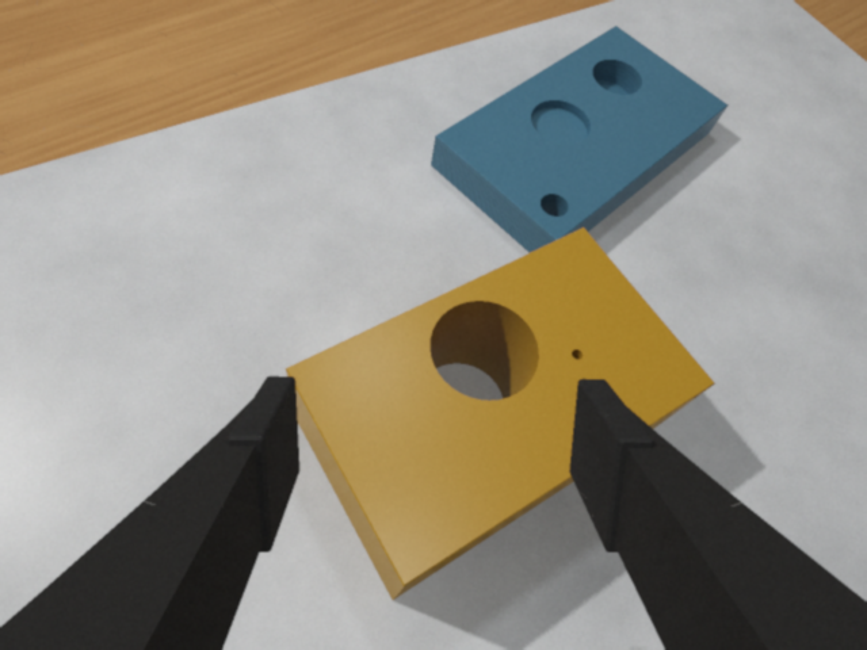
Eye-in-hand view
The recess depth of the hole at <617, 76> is 1.5 cm.
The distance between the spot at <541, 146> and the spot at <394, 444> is 19.2 cm.
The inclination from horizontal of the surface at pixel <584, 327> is 0°.
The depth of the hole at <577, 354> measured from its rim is 0.6 cm.
